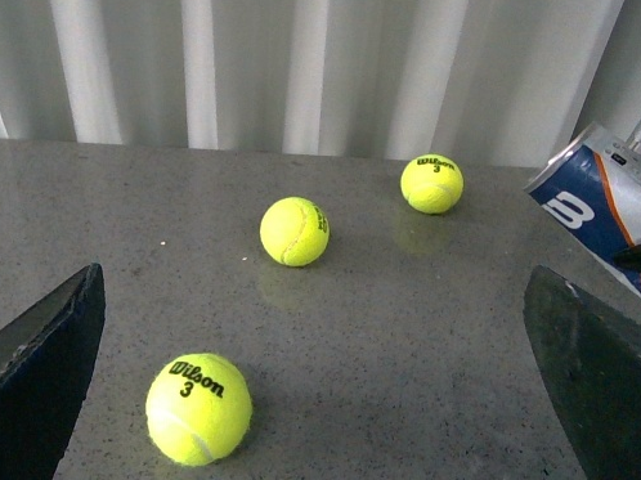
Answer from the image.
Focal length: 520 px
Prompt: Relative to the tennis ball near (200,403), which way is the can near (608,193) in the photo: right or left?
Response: right

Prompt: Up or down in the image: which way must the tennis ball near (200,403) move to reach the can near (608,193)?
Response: up

